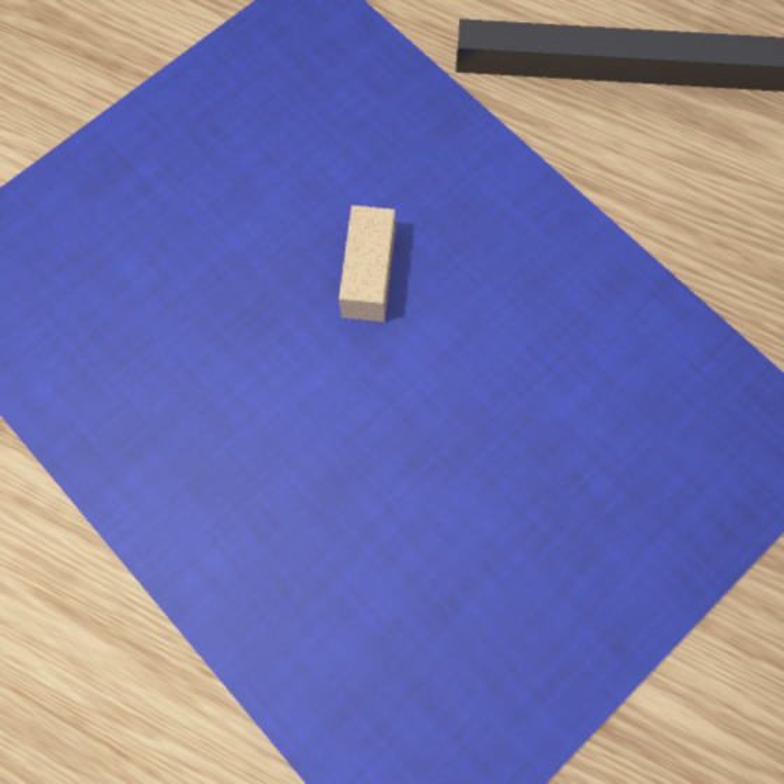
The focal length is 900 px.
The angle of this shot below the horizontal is 72°.
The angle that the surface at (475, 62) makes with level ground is 90°.
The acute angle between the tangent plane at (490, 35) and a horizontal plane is 0°.
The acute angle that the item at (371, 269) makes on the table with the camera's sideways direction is 84°.
